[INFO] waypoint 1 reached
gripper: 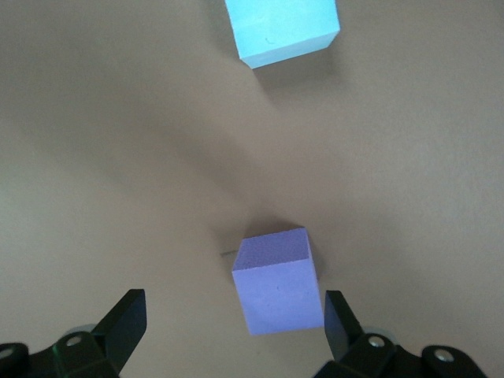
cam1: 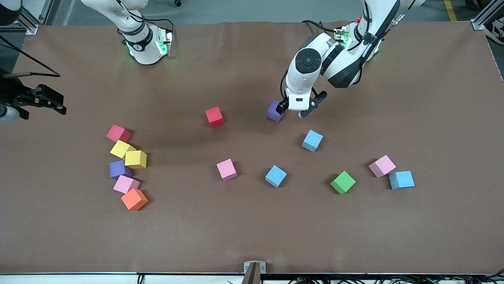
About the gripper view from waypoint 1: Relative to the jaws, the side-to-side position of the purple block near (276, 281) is 2.6 centimeters to the right.
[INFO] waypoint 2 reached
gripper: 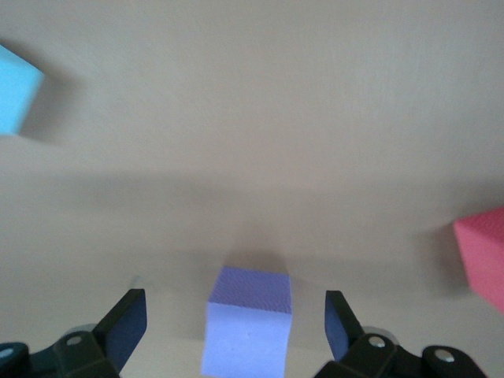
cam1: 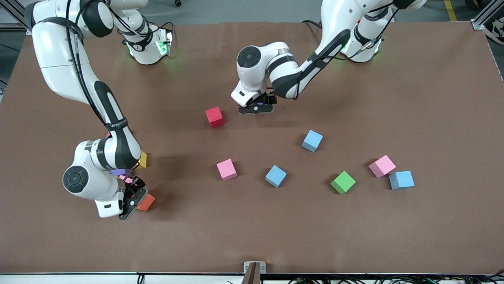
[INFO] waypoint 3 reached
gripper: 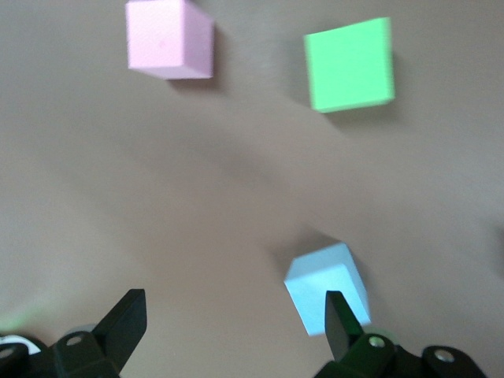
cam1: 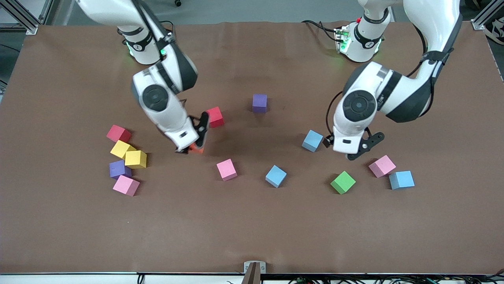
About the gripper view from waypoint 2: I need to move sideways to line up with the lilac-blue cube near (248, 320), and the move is 0.6 centimeters to the right.
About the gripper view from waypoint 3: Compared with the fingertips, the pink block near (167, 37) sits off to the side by 7.1 centimeters to the left.
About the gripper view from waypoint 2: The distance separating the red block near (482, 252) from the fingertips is 17.7 centimeters.
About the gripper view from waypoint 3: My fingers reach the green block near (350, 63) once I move 8.7 centimeters to the right, 15.7 centimeters up and 9.2 centimeters forward.
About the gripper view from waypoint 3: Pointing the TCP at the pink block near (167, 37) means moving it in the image up.
